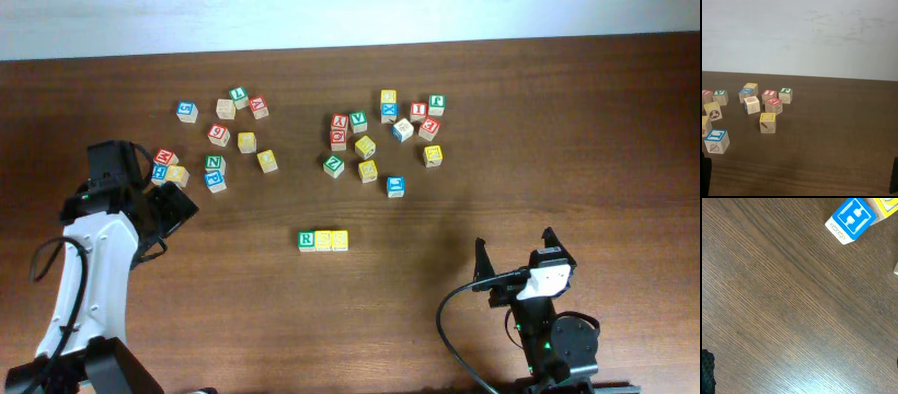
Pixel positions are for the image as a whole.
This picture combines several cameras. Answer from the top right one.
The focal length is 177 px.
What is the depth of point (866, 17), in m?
0.521
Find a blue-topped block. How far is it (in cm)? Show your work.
Position in the image: (716, 140)
Opposite edges: (704, 141), (729, 141)
Span in the image = 729 - 704 = 25 px
True span ≈ 4.3 cm
Distance from the camera = focal length × true span / span in the image = 177 × 4.3 / 25 = 30.4 cm
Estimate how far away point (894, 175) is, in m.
0.091
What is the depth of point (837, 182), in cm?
27.1
